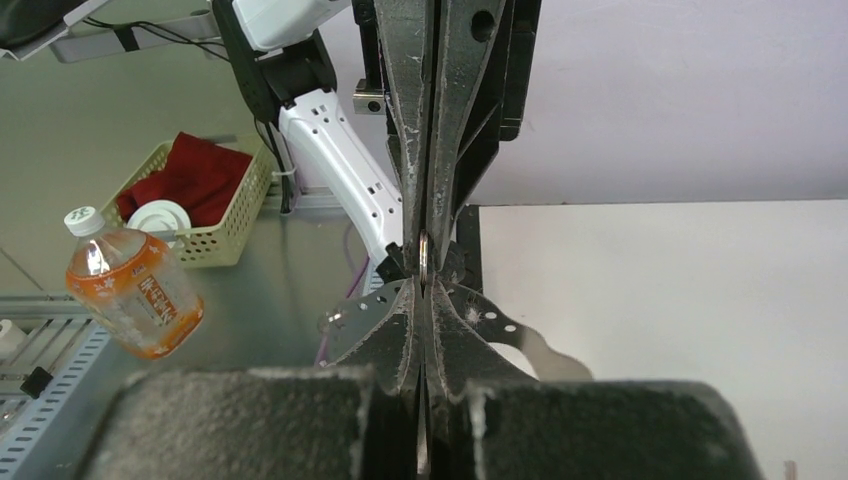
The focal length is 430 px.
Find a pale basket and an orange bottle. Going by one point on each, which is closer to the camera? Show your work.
Pale basket: at (210, 245), depth ≈ 62.5 cm
Orange bottle: at (128, 282), depth ≈ 46.3 cm
Comparison: 46.3 < 62.5
Closer: orange bottle
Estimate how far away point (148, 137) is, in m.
0.873
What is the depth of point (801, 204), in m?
0.682
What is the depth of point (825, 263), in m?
0.588
